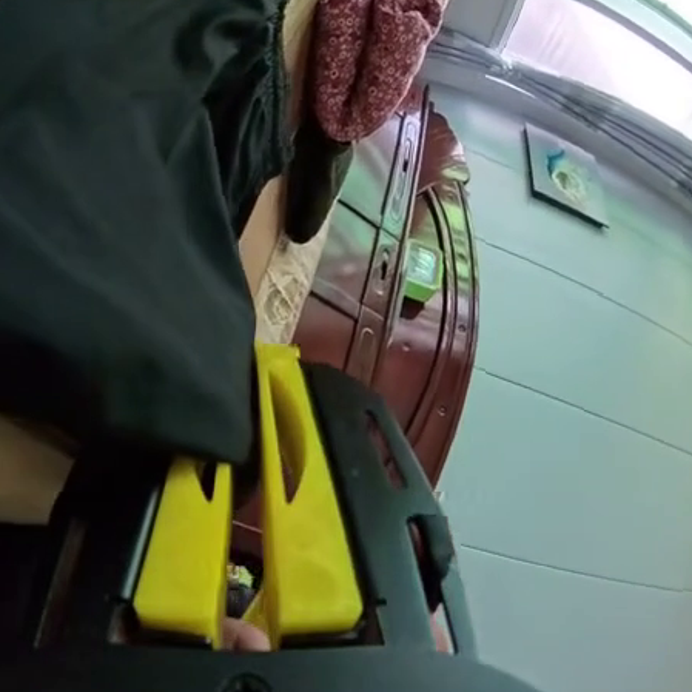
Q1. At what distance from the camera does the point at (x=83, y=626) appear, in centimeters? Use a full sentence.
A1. In this image, the depth of the point at (x=83, y=626) is roughly 4.9 centimeters.

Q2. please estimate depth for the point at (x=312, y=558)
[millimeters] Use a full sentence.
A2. Relative to the camera, the point at (x=312, y=558) sits at a depth of 70 millimeters.

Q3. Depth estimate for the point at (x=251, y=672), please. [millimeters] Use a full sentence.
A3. From the lens, the point at (x=251, y=672) is about 46 millimeters away.

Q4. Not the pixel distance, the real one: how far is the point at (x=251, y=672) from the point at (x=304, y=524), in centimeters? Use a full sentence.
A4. The real-world distance between the point at (x=251, y=672) and the point at (x=304, y=524) is approximately 3.1 centimeters.

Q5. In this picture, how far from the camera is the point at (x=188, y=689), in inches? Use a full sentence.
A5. From where the picture was taken, the point at (x=188, y=689) is about 1.6 inches away.

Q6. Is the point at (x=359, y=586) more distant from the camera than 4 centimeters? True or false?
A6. true

